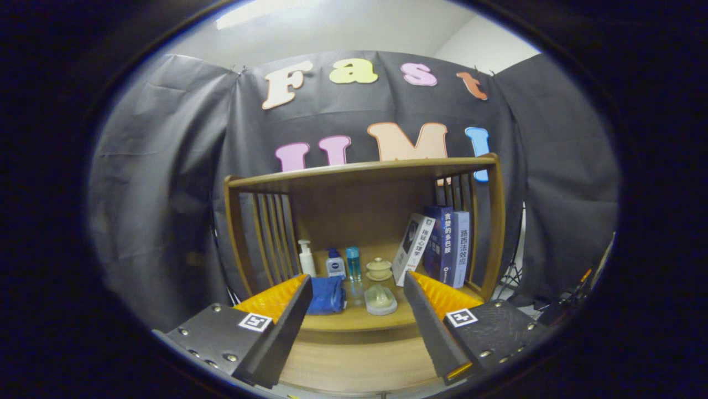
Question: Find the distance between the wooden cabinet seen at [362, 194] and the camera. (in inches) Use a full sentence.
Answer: The wooden cabinet seen at [362, 194] has a depth from the camera of 25.2 in.

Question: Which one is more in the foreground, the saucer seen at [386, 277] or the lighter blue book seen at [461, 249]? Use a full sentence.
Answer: The saucer seen at [386, 277] and the lighter blue book seen at [461, 249] differ in depth, and the closer of them is the lighter blue book.

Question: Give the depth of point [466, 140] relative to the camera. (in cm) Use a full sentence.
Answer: Point [466, 140] sits 69.3 cm from the camera.

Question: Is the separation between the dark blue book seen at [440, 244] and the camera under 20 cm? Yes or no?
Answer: no

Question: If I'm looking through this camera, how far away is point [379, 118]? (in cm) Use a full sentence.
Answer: Seen from the camera, point [379, 118] lies at a depth of 67.6 cm.

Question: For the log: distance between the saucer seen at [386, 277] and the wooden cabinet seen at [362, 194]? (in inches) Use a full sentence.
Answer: The saucer seen at [386, 277] and the wooden cabinet seen at [362, 194] are 13.2 in apart.

